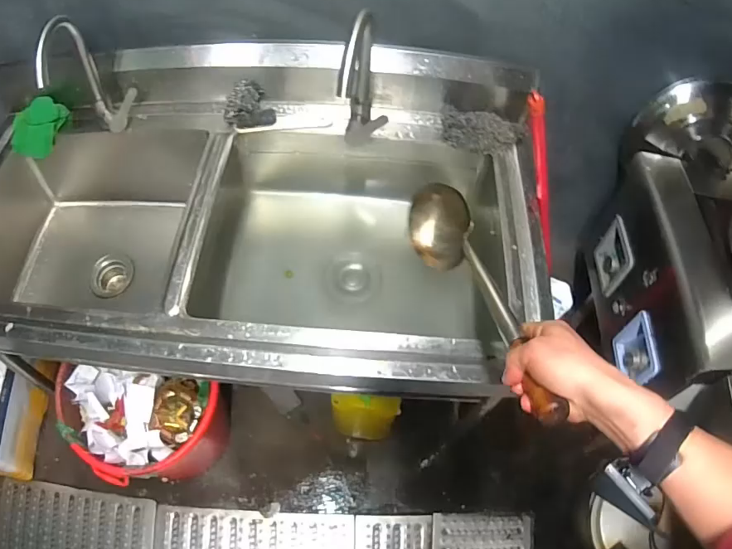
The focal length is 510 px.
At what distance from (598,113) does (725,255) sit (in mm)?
407

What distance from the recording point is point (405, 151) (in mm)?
1034

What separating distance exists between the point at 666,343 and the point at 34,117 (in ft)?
4.601

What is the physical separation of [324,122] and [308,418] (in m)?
0.903

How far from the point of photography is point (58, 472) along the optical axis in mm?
1284

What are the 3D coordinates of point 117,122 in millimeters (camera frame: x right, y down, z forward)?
(-503, -315, 917)

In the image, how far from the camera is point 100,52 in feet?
3.002

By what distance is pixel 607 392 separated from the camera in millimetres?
375

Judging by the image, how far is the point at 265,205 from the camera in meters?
1.067

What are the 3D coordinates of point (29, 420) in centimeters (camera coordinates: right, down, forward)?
(-104.8, 43.2, 128.1)

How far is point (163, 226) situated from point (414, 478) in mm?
979

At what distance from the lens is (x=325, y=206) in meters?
1.105

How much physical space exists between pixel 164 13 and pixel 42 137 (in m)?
0.385

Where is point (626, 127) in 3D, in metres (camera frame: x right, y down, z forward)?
(0.585, -0.342, 1.015)

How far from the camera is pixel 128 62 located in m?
0.922

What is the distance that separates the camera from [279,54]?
898mm

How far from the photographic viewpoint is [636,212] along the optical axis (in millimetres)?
1017

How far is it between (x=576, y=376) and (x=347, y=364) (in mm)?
390
